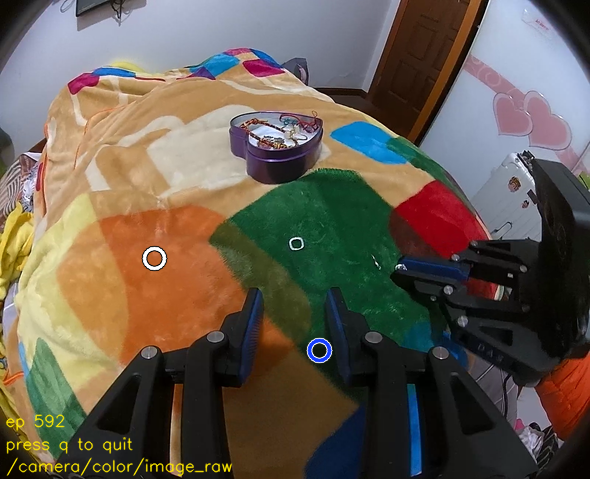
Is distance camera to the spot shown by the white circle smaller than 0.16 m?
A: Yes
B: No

A

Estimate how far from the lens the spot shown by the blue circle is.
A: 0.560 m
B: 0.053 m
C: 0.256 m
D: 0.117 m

D

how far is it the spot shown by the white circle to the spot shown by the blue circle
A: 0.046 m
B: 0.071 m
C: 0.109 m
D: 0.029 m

C

